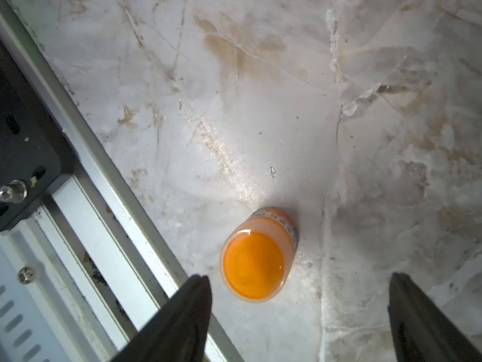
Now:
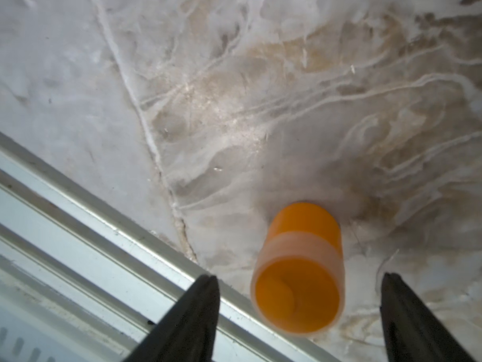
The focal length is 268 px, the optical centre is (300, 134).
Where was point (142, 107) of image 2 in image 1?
[327, 329]
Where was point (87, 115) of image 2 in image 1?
[279, 316]
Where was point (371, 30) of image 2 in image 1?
out of view
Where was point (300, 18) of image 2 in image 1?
[470, 322]
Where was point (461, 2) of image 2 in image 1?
out of view
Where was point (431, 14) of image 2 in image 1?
out of view
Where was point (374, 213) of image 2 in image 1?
out of view
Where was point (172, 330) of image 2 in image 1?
on the gripper
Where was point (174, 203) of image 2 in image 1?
out of view
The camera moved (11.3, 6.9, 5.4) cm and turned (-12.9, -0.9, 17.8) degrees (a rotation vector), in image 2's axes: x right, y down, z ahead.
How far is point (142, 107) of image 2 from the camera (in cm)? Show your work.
Same point in image 1: (327, 329)
Lens distortion: small, but non-square pixels can throw off triangulation
Depth ~ 11.8 cm
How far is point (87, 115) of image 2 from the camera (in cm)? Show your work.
Same point in image 1: (279, 316)
Lens distortion: small, but non-square pixels can throw off triangulation
Depth ~ 12.2 cm
